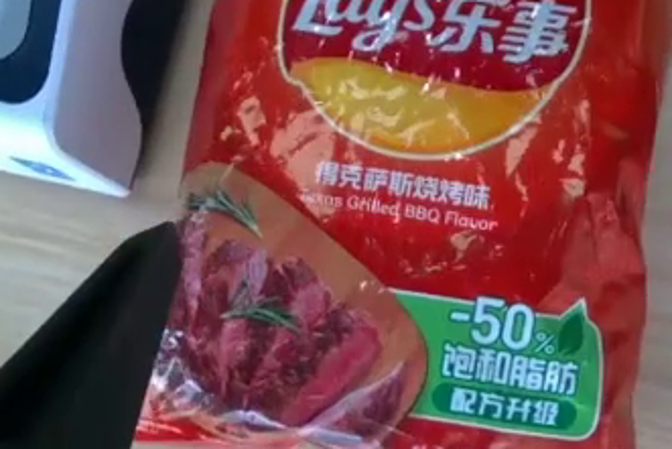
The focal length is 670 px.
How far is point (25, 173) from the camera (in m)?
0.255
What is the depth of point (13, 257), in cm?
26.4
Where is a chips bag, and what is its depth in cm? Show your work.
Position in the image: (419, 210)
Edges: (185, 197), (639, 240)
Span in the image = sqrt((639 - 185)^2 + (240 - 197)^2) = 456 px
True span ≈ 13.4 cm
Distance from the camera = focal length * true span / span in the image = 670 * 13.4 / 456 = 19.7 cm
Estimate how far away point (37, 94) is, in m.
0.202
